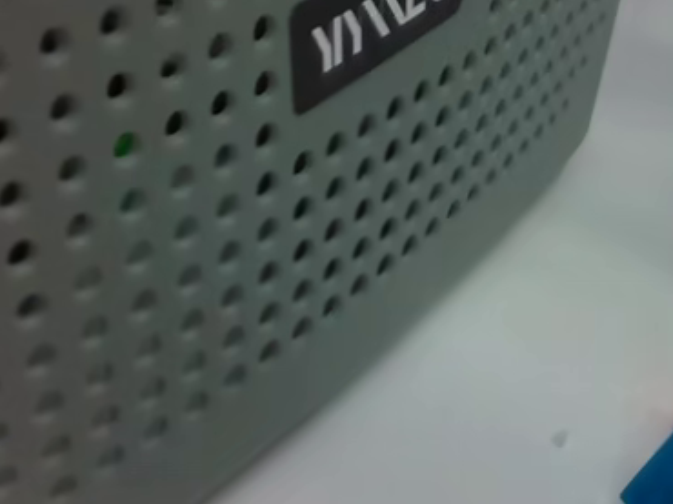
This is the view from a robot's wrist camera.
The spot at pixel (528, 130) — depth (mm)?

308 millimetres

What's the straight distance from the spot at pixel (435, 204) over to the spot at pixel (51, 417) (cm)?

11.4 centimetres

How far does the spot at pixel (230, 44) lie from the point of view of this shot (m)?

0.185 metres

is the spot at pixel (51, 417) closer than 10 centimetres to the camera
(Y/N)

N

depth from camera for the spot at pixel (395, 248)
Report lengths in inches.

10.3 inches

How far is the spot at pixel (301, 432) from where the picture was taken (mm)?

271 millimetres

